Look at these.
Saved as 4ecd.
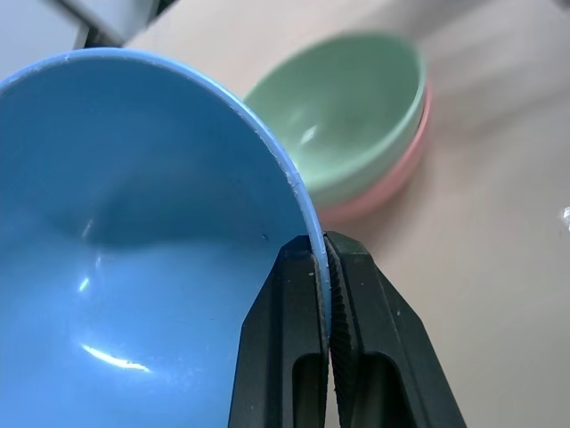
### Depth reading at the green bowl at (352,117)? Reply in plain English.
The green bowl at (352,117) sits about 27.2 cm away.

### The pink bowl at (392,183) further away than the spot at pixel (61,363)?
Yep.

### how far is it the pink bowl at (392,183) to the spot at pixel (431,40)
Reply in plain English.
My estimate is 14.7 cm.

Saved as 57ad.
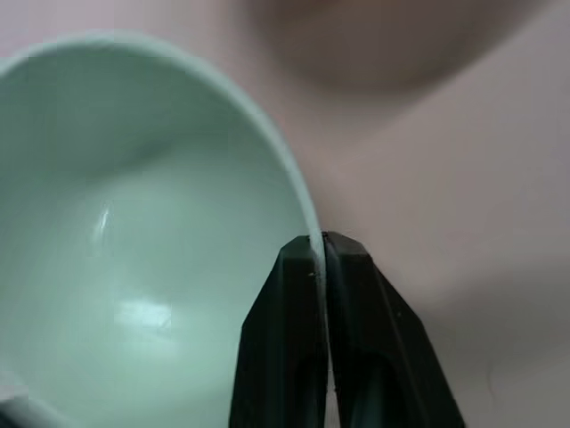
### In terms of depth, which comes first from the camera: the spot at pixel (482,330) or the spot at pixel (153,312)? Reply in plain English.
The spot at pixel (482,330) is the nearer one.

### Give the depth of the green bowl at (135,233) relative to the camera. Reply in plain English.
Somewhere near 13.9 cm.

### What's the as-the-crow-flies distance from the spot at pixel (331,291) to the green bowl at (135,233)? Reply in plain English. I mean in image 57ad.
I get 9.4 cm.

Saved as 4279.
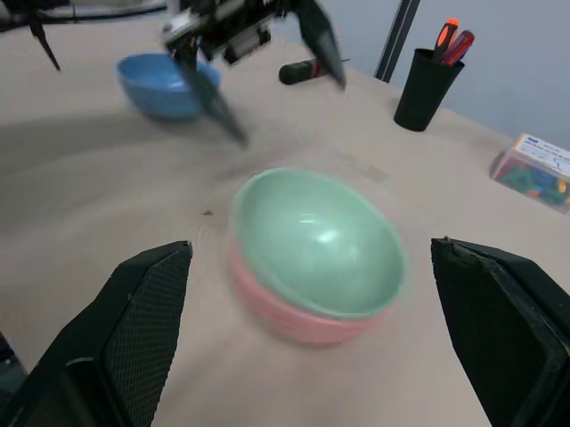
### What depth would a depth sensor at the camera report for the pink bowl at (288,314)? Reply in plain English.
Close to 22.3 cm.

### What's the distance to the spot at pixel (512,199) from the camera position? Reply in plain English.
It's roughly 48.9 cm from the lens.

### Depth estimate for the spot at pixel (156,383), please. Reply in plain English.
Somewhere near 7.5 cm.

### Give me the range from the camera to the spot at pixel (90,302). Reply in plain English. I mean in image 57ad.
Around 14.0 cm.

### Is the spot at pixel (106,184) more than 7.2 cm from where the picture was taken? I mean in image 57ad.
Yep.

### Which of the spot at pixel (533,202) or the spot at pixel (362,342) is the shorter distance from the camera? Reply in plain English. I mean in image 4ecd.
Pretty sure it's the spot at pixel (362,342).

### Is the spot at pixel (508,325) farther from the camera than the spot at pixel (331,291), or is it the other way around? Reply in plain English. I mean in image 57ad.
The more distant is the spot at pixel (508,325).

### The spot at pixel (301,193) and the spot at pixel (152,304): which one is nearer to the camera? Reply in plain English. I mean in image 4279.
The spot at pixel (152,304), by the look of it.

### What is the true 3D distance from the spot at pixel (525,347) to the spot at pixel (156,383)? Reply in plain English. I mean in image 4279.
My estimate is 7.2 cm.

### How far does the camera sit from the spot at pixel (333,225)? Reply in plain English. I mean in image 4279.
Roughly 30.7 cm.

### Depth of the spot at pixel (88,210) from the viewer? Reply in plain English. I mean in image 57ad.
It's 13.8 cm away.

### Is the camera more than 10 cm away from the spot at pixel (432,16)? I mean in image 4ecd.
Yep.

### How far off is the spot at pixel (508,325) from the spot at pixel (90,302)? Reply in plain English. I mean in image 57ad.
I get 15.1 cm.

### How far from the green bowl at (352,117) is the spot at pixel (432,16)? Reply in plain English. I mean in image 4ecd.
roughly 11.1 cm

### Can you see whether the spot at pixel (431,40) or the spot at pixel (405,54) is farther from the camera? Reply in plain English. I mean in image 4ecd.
The spot at pixel (431,40) is further.

